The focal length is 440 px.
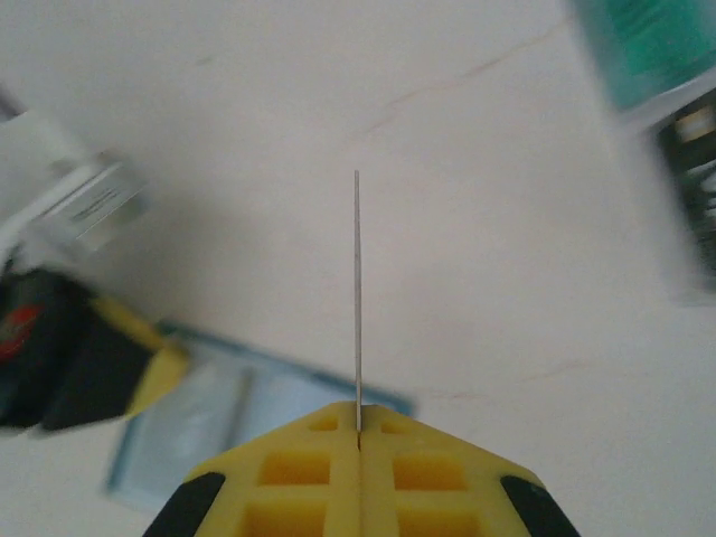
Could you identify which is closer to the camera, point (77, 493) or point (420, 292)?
point (420, 292)

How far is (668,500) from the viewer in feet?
0.70

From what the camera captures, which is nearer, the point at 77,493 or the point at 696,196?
the point at 696,196

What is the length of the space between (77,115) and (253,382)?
202 millimetres

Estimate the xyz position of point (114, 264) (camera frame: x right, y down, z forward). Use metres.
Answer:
(-0.148, -0.002, 0.268)

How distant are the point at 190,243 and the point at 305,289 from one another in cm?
7.6

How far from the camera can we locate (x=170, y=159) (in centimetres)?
26.5

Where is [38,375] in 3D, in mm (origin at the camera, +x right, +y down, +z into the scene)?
(-133, 45, 183)

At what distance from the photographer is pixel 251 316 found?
0.830 feet

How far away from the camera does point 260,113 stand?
257 millimetres

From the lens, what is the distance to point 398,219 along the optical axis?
242 millimetres

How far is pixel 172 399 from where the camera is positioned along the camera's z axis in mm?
256

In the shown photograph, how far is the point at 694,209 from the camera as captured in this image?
8.33 inches

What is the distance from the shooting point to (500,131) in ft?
0.77

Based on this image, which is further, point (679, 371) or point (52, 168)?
point (679, 371)

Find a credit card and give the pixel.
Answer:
(357, 301)

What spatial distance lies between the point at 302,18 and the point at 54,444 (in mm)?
299

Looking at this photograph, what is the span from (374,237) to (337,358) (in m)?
0.07
